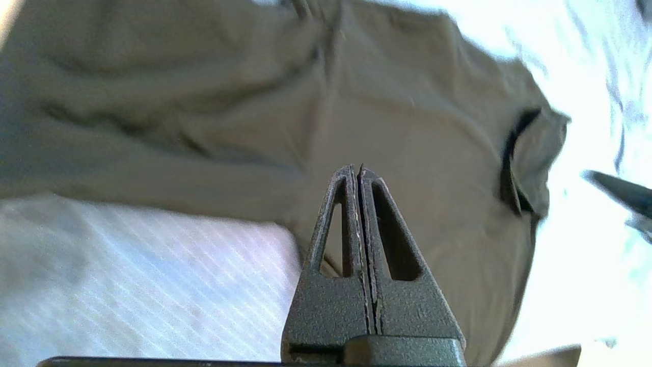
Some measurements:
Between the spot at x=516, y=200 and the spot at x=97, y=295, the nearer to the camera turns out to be the spot at x=97, y=295.
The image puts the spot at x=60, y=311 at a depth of 0.189 metres.
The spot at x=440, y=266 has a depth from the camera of 0.410 metres.
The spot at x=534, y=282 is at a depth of 0.563 metres.
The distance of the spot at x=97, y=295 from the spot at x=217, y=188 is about 0.093 metres.
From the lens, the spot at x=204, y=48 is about 0.197 metres away.
